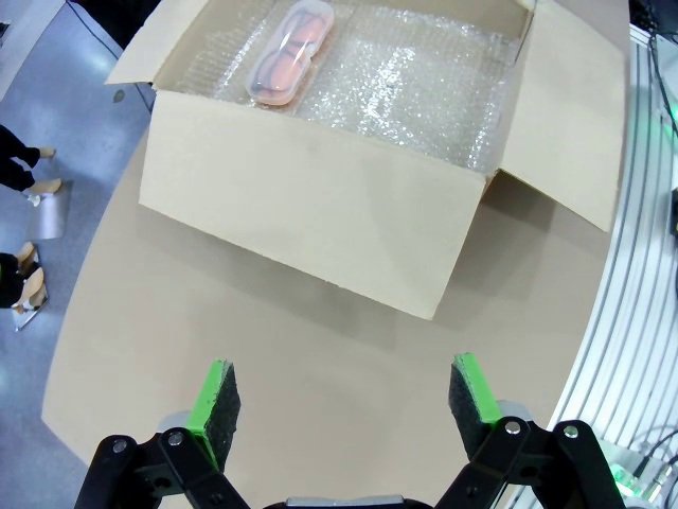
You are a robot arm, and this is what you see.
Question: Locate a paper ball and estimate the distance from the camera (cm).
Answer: not in frame

Question: Check the photo: how much farther is the surface at (x=135, y=101) than the surface at (x=289, y=397) in cm?
Answer: 130.6 centimeters

Question: is there a pink case here
Answer: yes

